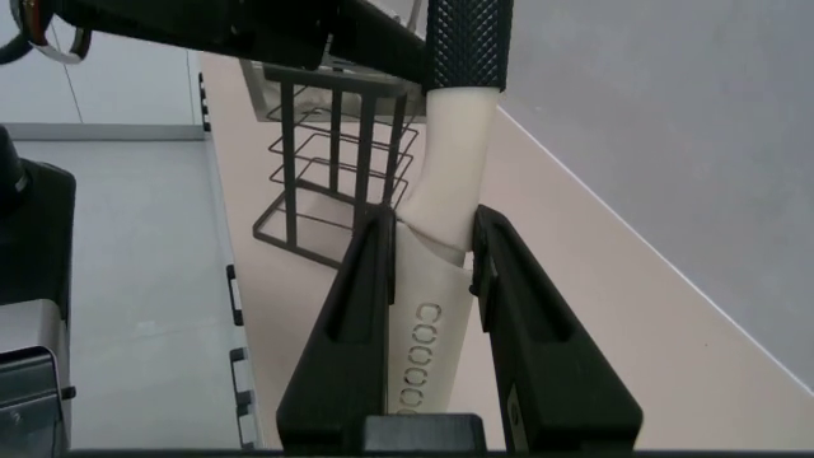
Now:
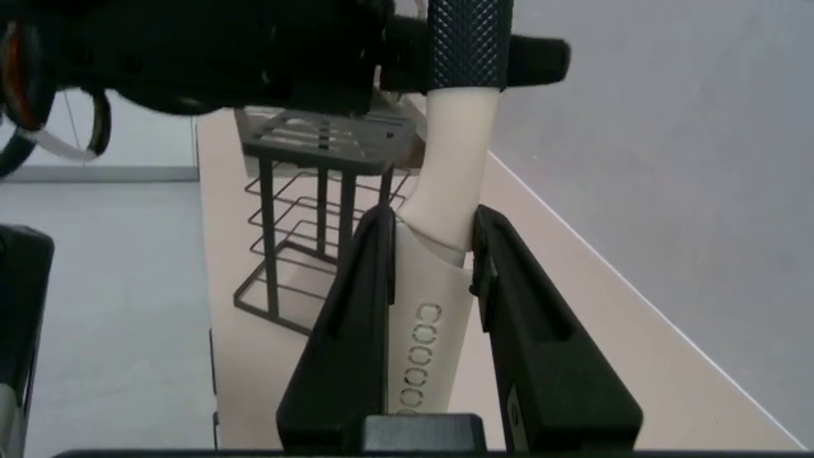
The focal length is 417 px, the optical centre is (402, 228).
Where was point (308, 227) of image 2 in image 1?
[320, 168]
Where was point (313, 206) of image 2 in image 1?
[325, 148]
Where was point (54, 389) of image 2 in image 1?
[71, 338]
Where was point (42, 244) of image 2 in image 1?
[65, 181]
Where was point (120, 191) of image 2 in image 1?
[121, 150]
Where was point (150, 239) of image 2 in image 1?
[155, 198]
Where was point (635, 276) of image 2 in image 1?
[636, 221]
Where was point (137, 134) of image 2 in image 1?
[137, 91]
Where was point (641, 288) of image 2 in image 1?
[641, 232]
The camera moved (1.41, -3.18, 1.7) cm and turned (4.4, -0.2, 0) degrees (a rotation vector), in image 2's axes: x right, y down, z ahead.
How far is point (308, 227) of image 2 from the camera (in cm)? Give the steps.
Same point in image 1: (320, 168)
Lens distortion: small
Corrected for the turn = (320, 168) rotated by (-4.4, 0.2, 0) degrees = (322, 200)
Parallax in y = 200 - 227 = -27 px
Pixels from centre = 200 - 228 = -28 px
Depth = (focal length * move down - pixels from centre * move ahead) / parallax = (417 * (-3.18) - (-28) * 1.7) / (-27) = (-1326.06 - (-47.6)) / (-27) = -1278.46 / (-27) = 47.4 cm
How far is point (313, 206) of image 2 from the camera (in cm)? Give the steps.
Same point in image 1: (325, 148)
Lens distortion: small
Corrected for the turn = (325, 148) rotated by (-4.4, 0.2, 0) degrees = (327, 181)
Parallax in y = 181 - 206 = -25 px
Pixels from centre = 181 - 228 = -47 px
Depth = (focal length * move down - pixels from centre * move ahead) / parallax = (417 * (-3.18) - (-47) * 1.7) / (-25) = (-1326.06 - (-79.9)) / (-25) = -1246.16 / (-25) = 49.8 cm
